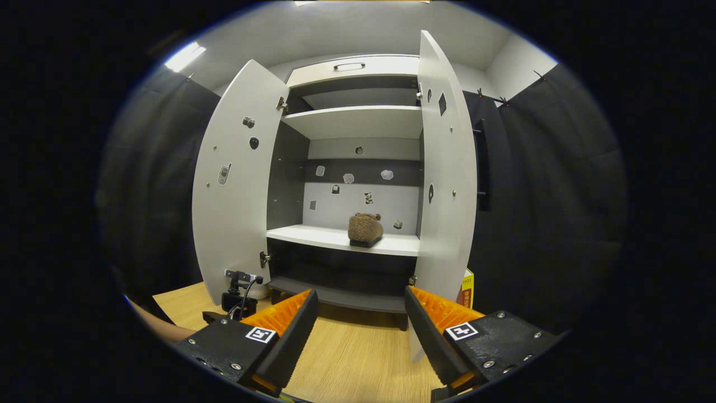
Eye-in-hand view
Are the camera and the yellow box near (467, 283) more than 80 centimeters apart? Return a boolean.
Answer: False
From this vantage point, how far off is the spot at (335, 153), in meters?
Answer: About 0.776 meters.
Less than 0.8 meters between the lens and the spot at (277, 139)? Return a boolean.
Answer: True
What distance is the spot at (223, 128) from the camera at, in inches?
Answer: About 11.2 inches.
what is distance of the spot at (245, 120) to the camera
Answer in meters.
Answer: About 0.349 meters.
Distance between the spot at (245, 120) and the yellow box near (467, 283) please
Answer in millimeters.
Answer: About 798 millimeters.
